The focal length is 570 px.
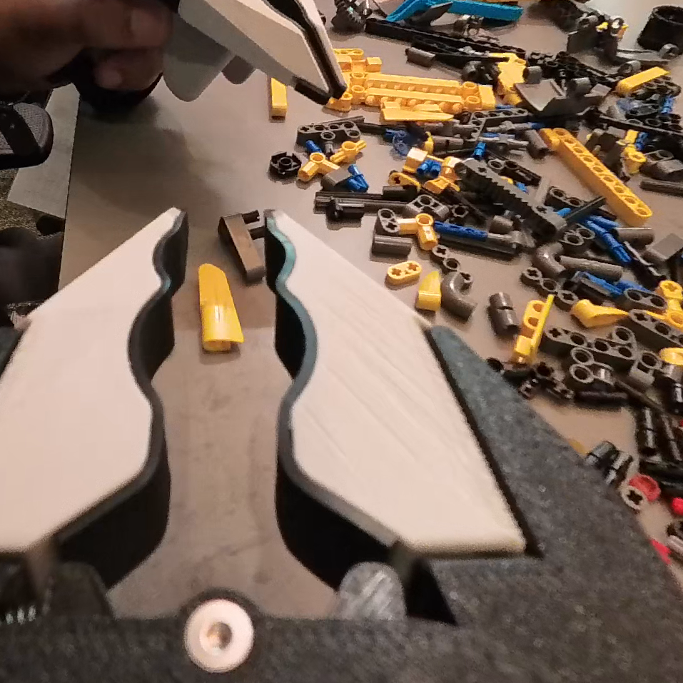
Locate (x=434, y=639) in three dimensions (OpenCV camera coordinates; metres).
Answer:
(0.007, 0.026, 0.058)

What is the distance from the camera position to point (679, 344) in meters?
0.238

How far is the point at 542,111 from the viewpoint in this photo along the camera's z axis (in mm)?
319

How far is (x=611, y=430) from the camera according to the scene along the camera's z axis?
221 millimetres

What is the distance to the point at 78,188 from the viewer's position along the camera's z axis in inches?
9.80

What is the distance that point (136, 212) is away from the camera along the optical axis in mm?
246

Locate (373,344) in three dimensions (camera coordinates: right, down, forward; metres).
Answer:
(0.004, -0.001, 0.095)

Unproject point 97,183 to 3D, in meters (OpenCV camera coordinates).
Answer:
(-0.119, -0.078, 0.253)

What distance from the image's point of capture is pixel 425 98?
32.4 cm

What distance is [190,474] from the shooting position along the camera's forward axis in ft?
0.597

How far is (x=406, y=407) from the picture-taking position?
0.086 meters

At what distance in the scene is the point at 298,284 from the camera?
106mm
